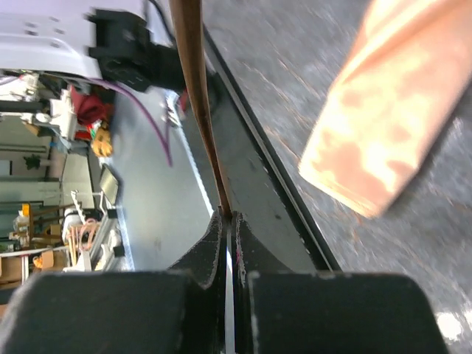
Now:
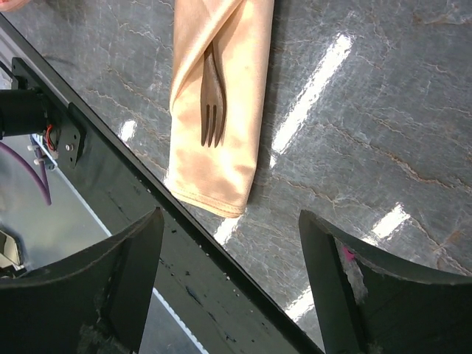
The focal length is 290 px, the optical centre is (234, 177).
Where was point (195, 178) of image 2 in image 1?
[333, 166]
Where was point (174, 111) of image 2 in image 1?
[335, 93]
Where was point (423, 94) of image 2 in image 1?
out of view
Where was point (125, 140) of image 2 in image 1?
[259, 115]
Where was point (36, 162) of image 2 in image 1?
[163, 118]
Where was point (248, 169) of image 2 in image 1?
[407, 170]
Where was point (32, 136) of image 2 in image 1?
[166, 94]
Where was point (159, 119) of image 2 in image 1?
[306, 102]
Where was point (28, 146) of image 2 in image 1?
[160, 102]
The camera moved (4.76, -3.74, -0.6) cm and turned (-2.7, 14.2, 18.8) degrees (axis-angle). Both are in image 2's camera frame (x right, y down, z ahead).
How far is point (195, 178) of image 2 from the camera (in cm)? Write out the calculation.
Same point in image 1: (333, 166)
Lens distortion: small
Corrected for the turn = (333, 166) rotated by (2.7, -14.2, -18.8) degrees = (249, 135)
Shift in x = 249 - 195 = 54 px
Pixels from centre = 249 - 234 = 15 px
Depth = (focal length * move right - pixels from centre * move ahead) / shift = (290 * 4.76 - 15 * (-0.6)) / 54 = (1380.4 - (-9)) / 54 = 1389.4 / 54 = 25.7 cm
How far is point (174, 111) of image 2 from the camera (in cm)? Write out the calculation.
Same point in image 1: (335, 93)
Lens distortion: small
Corrected for the turn = (335, 93) rotated by (2.7, -14.2, -18.8) degrees = (228, 66)
Shift in x = 228 - 174 = 54 px
Pixels from centre = 228 - 234 = -6 px
Depth = (focal length * move right - pixels from centre * move ahead) / shift = (290 * 4.76 - (-6) * (-0.6)) / 54 = (1380.4 - 3.6) / 54 = 1376.8 / 54 = 25.5 cm
